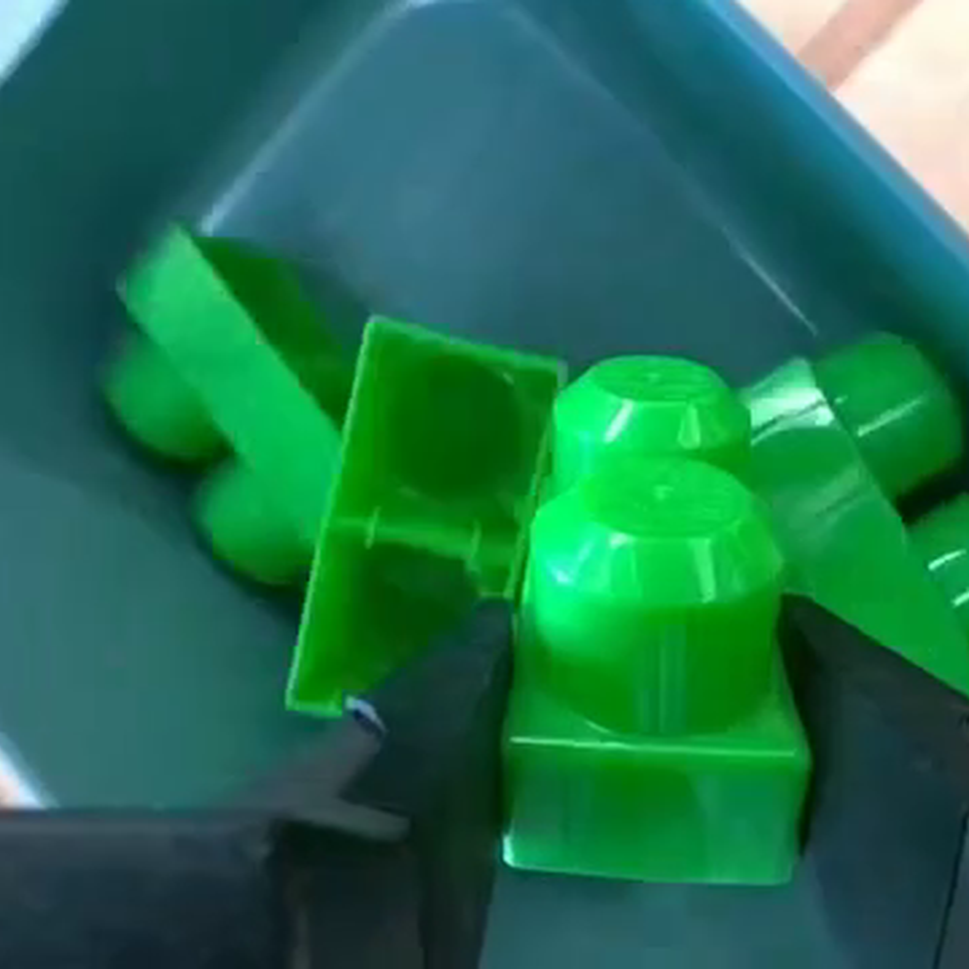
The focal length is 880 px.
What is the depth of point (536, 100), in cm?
17.3
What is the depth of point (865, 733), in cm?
7.5
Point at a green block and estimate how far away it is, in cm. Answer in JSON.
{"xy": [652, 676], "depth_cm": 8.3}
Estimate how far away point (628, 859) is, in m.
0.087
